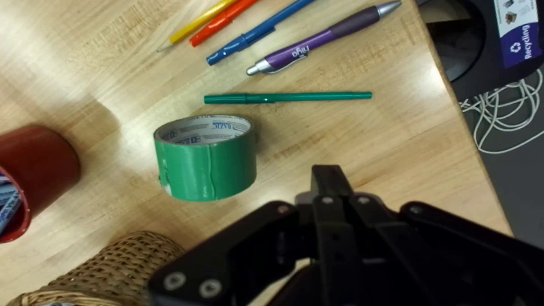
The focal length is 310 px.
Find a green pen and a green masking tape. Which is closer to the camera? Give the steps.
Green pen: pixel (288, 97), depth ≈ 28.9 cm
Green masking tape: pixel (208, 172), depth ≈ 21.1 cm
Compare the depths: 21.1 < 28.9
Closer: green masking tape
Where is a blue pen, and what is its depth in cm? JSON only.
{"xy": [259, 34], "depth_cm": 26.7}
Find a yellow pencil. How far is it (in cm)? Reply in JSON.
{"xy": [199, 19], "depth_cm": 26.6}
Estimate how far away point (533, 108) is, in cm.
114.3
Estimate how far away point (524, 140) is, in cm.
119.7
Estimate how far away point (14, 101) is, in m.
0.308
